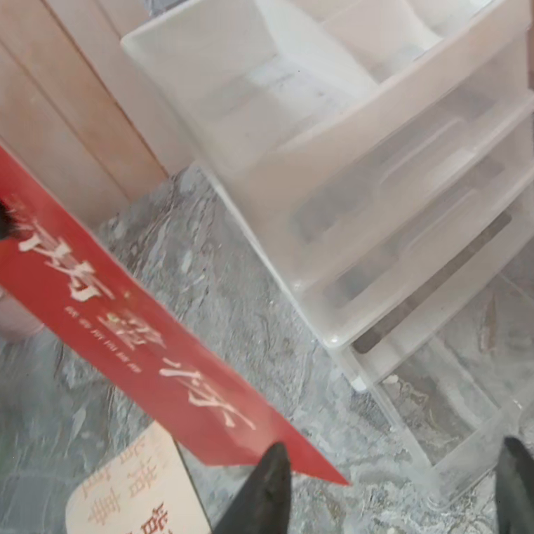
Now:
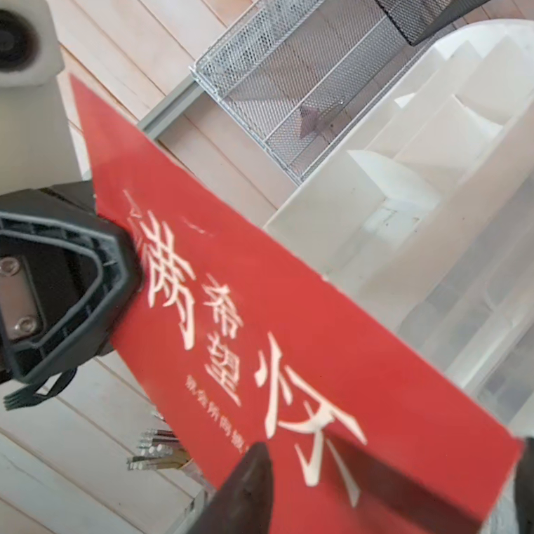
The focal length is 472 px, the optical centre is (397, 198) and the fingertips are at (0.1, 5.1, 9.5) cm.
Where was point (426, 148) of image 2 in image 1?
[355, 26]
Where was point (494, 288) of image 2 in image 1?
[385, 183]
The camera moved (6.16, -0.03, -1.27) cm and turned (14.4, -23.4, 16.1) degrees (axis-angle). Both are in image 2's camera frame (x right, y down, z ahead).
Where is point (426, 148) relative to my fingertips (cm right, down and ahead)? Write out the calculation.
Match in image 1: (355, 26)
Lens distortion: small
Without the rotation = (355, 26) rotated by (-14.4, 23.4, -16.1) degrees = (519, 139)
Parallax in x = 519 - 426 = 93 px
Pixels from centre = 519 - 397 = 122 px
Depth = (focal length · move right - pixels from centre · move ahead) / parallax = (472 · 6.16 - 122 · (-1.27)) / 93 = (2907.52 - (-154.94)) / 93 = 3062.46 / 93 = 32.9 cm
Right of the camera ≈ 2.0 cm
Down from the camera ≈ -3.3 cm
From the fingertips = (right, down, depth) - fingertips = (2.0, -3.3, 32.9) - (0.1, 5.1, 9.5) = (1.9, -8.4, 23.4) cm
Is that point where the fingertips would close? no
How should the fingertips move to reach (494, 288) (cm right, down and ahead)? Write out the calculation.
Match in image 1: (385, 183)
Lens distortion: small
Without the rotation = (385, 183) rotated by (-14.4, 23.4, -16.1) degrees = (602, 282)
Parallax in x = 602 - 494 = 108 px
Pixels from centre = 602 - 397 = 205 px
Depth = (focal length · move right - pixels from centre · move ahead) / parallax = (472 · 6.16 - 205 · (-1.27)) / 108 = (2907.52 - (-260.35)) / 108 = 3167.87 / 108 = 29.3 cm
Right of the camera ≈ 6.0 cm
Down from the camera ≈ 5.2 cm
From the fingertips = (right, down, depth) - fingertips = (6.0, 5.2, 29.3) - (0.1, 5.1, 9.5) = (5.9, 0.1, 19.8) cm
Is that point where the fingertips would close? no
